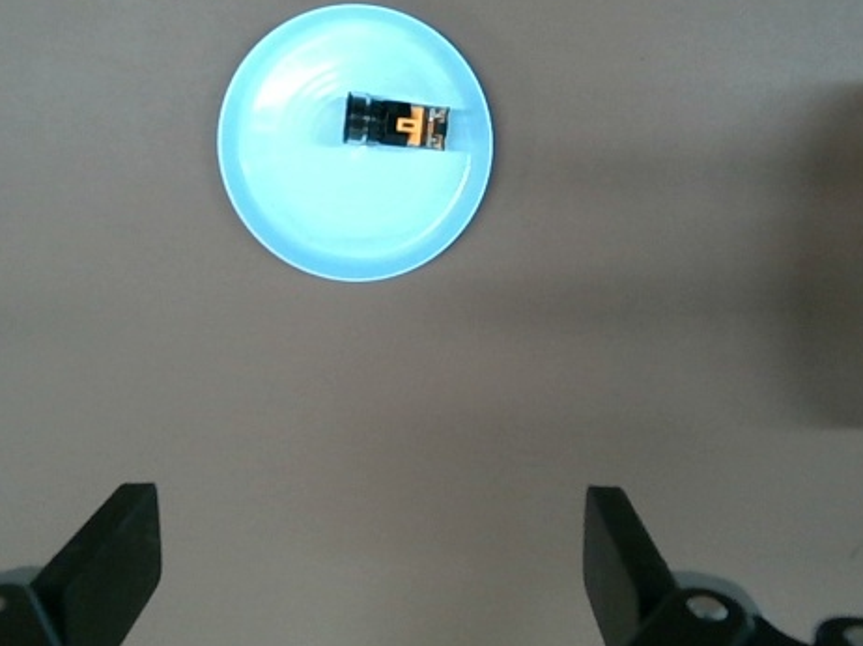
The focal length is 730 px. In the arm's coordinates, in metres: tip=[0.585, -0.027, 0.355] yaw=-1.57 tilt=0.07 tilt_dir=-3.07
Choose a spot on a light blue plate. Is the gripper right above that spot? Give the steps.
Light blue plate: at (346, 211)
Where the gripper would land: (400, 266)
Gap right in the image ≈ -0.037 m
Gap up in the image ≈ 0.038 m
Image right, in the arm's axes = (cos(yaw), sin(yaw)) = (cos(-1.57), sin(-1.57)) = (0.001, -1.000)
Image up, in the arm's axes = (-sin(yaw), cos(yaw)) = (1.000, 0.001)
Move = gap right × image right + gap up × image up = -0.037 × (0.001, -1.000) + 0.038 × (1.000, 0.001) = (0.038, 0.037) m
Target = tip + move = (0.585, -0.027) + (0.038, 0.037) = (0.623, 0.010) m
Length of the move = √(0.038² + 0.037²) = 0.053 m
Lined up (within 0.02 m)? 0.053 ≥ 0.02, so no
